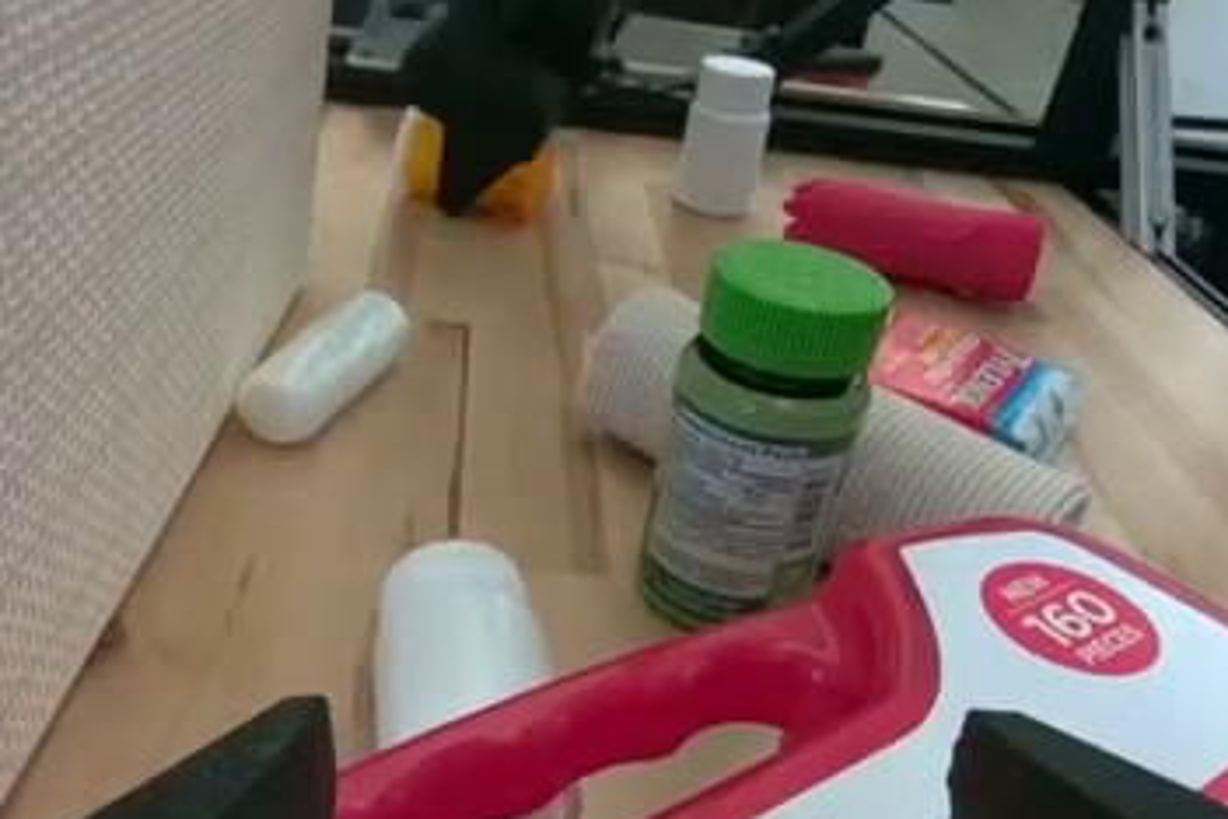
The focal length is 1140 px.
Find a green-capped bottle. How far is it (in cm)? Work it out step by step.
Pixel: (778, 362)
Edges: (678, 420), (845, 458)
Apparent size = sqrt((845 - 678)**2 + (458 - 420)**2) = 171 px
Physical size ~ 5.0 cm
Depth = focal length * physical size / apparent size = 1140 * 5.0 / 171 = 33.3 cm
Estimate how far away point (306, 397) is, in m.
0.431
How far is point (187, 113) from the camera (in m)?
0.311
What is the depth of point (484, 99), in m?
0.474
